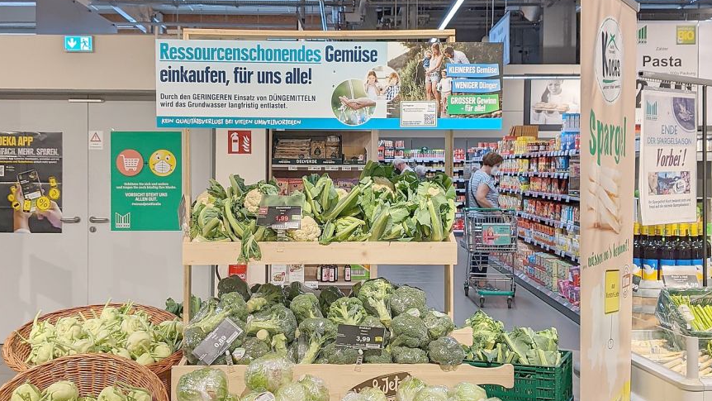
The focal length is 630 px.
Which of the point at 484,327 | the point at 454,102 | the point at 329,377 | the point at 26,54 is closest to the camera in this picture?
the point at 329,377

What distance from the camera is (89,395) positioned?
2.67 m

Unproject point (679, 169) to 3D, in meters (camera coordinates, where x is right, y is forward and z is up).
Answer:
(1.63, 3.21, 0.16)

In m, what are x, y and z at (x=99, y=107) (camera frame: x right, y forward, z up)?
(-2.53, 6.20, 0.91)

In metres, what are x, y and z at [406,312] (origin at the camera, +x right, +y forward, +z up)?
(0.22, 2.70, -0.48)

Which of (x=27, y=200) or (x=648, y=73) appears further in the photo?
(x=27, y=200)

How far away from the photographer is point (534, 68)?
886 cm

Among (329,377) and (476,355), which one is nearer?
(329,377)

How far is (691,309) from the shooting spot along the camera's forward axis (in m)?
3.21

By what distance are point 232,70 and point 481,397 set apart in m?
1.74

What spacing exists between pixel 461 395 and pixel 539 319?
5548 mm

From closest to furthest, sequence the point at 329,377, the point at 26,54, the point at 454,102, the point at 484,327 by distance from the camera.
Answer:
the point at 329,377 → the point at 454,102 → the point at 484,327 → the point at 26,54

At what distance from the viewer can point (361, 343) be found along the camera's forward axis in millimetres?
2565

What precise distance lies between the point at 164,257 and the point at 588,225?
485cm

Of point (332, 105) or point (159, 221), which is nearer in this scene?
point (332, 105)

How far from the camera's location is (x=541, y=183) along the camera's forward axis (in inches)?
386

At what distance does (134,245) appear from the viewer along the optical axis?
6217 millimetres

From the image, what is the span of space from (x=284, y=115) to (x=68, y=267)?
14.0 ft

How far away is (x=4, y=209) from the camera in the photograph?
6182mm

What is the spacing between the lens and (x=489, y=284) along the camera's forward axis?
28.9ft

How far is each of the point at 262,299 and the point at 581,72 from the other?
1.60m

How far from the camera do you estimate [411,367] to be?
8.31 ft

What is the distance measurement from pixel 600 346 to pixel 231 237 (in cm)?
151
